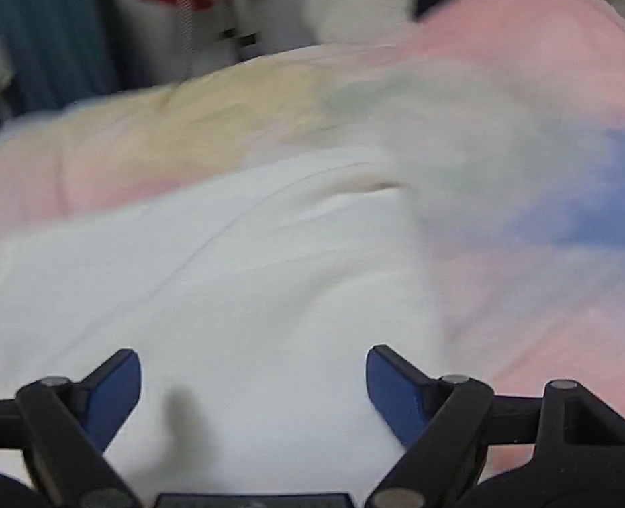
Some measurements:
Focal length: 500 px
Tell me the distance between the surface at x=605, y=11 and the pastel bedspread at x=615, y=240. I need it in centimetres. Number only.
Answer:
30
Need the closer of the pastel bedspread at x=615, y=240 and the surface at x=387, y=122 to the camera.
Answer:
pastel bedspread at x=615, y=240
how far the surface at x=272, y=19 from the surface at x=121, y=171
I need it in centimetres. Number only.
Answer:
131
